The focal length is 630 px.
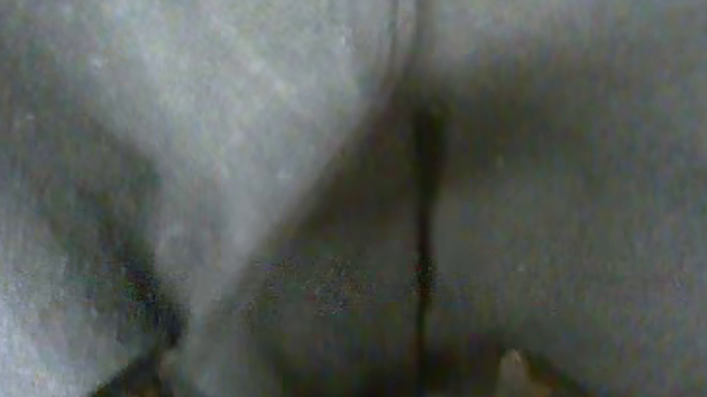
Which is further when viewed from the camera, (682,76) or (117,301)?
(117,301)

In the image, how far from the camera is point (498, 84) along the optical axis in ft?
0.39

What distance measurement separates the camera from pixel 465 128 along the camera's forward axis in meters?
0.12

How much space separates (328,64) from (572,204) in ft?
0.18

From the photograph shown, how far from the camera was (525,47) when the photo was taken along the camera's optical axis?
0.12m

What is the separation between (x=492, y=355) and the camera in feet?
0.40

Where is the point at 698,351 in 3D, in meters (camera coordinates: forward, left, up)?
(0.113, -0.060, -0.027)

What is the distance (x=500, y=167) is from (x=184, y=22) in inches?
2.94

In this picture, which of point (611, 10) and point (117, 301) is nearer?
point (611, 10)

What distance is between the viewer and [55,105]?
0.14m

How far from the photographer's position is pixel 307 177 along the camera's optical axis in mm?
128

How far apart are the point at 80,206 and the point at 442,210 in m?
0.08

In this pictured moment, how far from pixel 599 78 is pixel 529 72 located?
0.49 inches

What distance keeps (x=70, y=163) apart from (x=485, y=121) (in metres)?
0.09

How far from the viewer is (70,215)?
14.2 cm

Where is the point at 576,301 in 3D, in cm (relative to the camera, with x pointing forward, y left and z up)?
(11.8, -4.1, -1.9)

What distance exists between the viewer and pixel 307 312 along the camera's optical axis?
0.416 feet

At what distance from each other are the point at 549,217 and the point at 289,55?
0.06m

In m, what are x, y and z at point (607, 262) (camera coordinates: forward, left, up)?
(0.116, -0.046, -0.011)

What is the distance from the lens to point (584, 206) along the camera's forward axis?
117 mm

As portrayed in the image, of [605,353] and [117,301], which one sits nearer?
[605,353]
